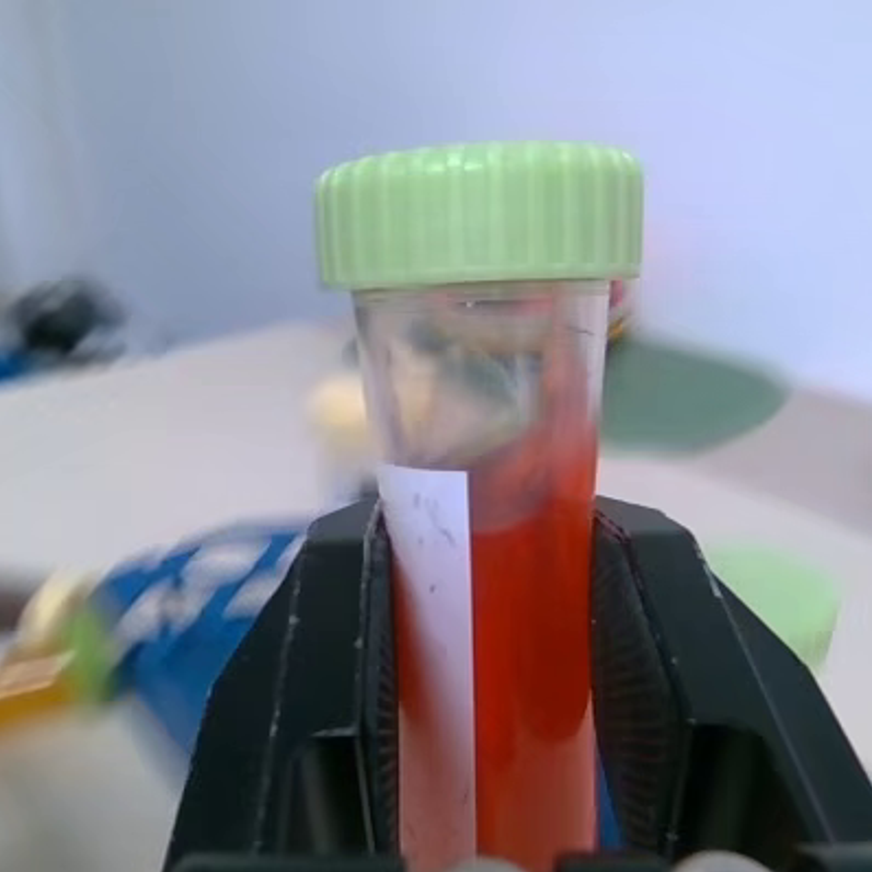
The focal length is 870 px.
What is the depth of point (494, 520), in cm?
8.6
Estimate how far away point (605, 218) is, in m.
0.078
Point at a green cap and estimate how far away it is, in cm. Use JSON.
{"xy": [491, 209], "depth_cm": 7.4}
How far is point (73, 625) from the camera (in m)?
0.321
